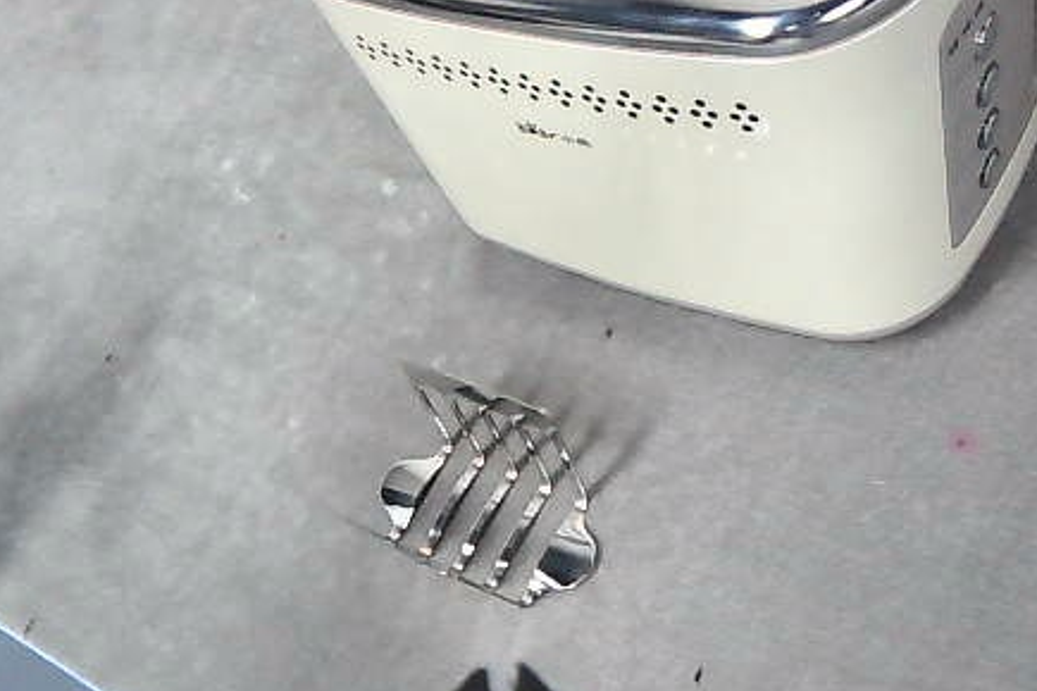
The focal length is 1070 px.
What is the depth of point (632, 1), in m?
0.31
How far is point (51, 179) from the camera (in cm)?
71.0
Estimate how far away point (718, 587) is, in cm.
42.2
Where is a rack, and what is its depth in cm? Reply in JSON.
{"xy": [489, 501], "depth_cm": 47.7}
